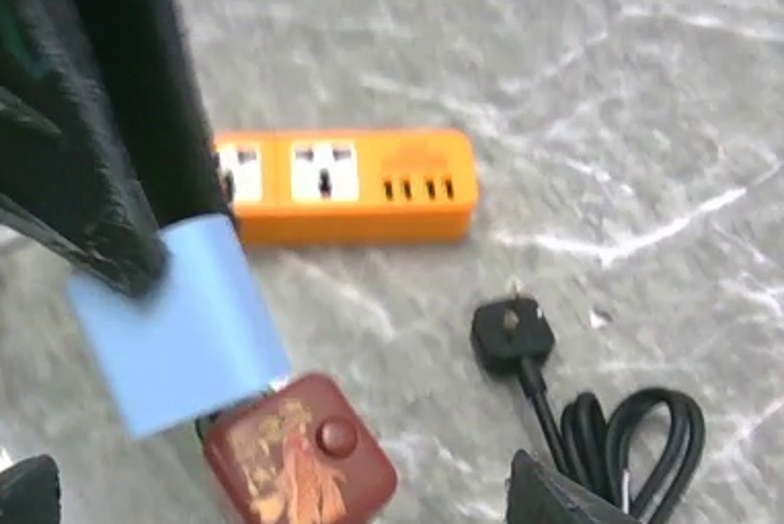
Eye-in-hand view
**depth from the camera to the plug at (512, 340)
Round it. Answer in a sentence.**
That's 0.39m.

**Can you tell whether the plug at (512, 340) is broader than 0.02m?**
yes

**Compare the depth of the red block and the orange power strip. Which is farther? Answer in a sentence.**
That would be the orange power strip.

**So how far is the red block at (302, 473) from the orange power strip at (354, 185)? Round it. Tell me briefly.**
About 0.18m apart.

